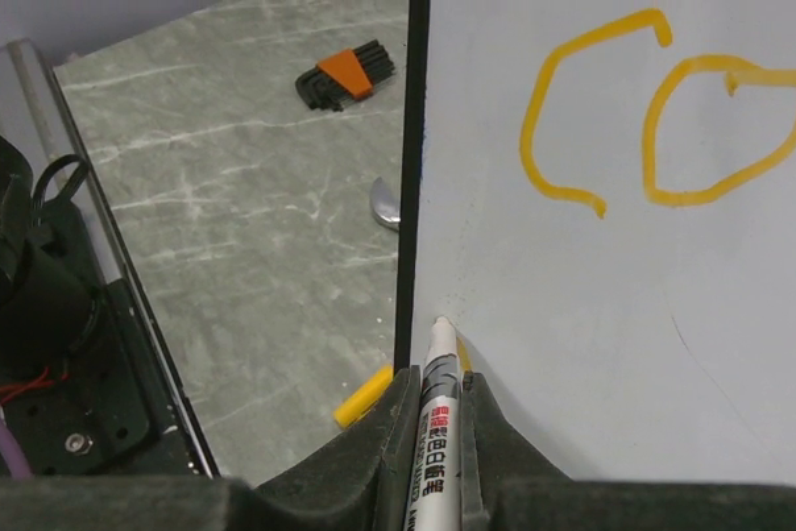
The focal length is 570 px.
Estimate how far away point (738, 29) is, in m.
0.137
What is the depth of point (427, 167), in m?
0.165
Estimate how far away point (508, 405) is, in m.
0.193
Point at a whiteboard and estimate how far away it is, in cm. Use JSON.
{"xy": [747, 330], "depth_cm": 16.7}
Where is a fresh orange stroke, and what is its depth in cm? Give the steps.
Pixel: (743, 71)
Edges: (727, 55), (727, 193)
Size in the image = 193 − 55 = 138 px
True size ≈ 3.4 cm
Distance from the camera = focal length × true size ÷ size in the image = 570 × 3.4 ÷ 138 = 14.0 cm
